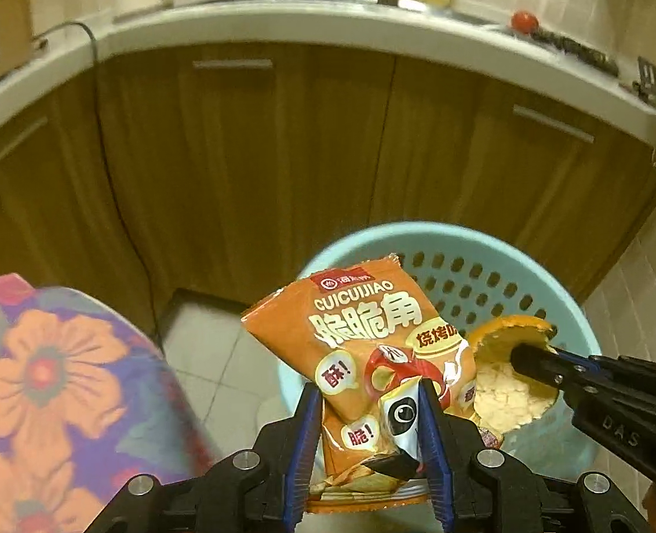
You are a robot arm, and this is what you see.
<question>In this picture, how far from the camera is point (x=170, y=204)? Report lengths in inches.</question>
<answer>29.5 inches</answer>
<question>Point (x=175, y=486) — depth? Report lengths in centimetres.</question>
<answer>6.9 centimetres</answer>
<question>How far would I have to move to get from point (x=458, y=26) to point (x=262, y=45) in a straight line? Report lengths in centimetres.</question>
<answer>28.4 centimetres</answer>
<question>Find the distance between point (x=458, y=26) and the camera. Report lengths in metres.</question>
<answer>0.401 metres</answer>
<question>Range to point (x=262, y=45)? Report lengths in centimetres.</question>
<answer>45.9 centimetres</answer>
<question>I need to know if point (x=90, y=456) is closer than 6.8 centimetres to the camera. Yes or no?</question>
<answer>no</answer>
